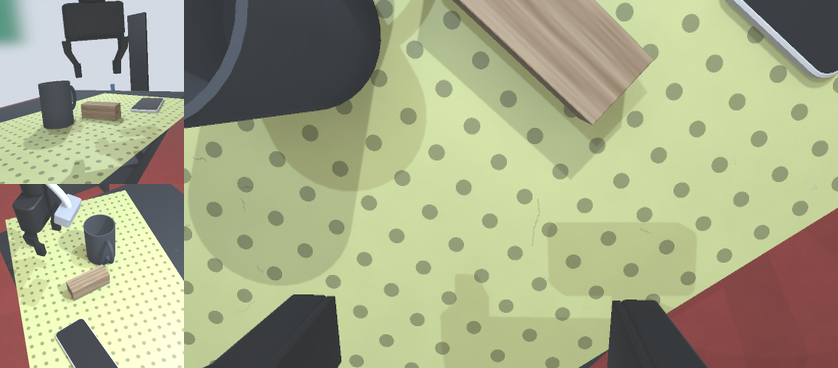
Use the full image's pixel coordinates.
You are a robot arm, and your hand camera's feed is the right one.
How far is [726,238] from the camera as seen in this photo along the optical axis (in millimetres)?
236

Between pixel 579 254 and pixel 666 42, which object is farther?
pixel 579 254

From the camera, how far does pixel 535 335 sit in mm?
251

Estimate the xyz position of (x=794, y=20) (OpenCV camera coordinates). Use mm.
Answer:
(138, -80, 201)

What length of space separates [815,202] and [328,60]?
0.844 feet

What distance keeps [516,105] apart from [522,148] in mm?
23

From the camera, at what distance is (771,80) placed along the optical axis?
0.216 m

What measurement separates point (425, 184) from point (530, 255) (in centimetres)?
7.2

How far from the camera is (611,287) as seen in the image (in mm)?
243

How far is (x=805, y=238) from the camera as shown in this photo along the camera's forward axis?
115.0 cm

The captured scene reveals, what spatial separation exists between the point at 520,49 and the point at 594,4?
3.5 cm

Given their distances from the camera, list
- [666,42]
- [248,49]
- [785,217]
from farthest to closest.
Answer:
[785,217]
[666,42]
[248,49]

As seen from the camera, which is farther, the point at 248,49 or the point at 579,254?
the point at 579,254

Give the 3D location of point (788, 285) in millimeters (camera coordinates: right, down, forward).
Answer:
(794, 291, 1183)

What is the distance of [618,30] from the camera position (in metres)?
0.172

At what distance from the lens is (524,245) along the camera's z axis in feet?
0.778

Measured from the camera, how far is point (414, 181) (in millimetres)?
228

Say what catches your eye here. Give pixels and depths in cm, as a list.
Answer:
- block (565, 49): 17.4 cm
